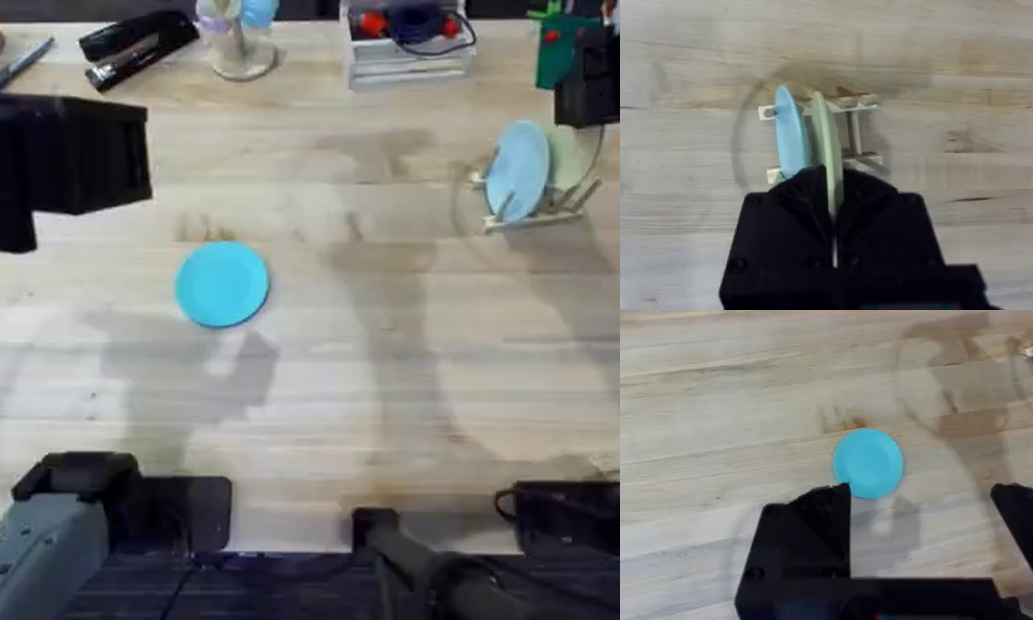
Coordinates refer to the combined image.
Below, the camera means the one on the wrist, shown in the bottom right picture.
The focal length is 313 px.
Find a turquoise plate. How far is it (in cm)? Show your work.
Location: (869, 464)
Edge pixels: (832, 463), (903, 463)
Size in the image = 903 - 832 = 71 px
Physical size: about 11.6 cm
Depth = focal length * physical size / size in the image = 313 * 11.6 / 71 = 51.1 cm
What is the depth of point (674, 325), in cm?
51.2
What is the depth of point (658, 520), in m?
0.468
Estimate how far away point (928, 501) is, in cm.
52.0
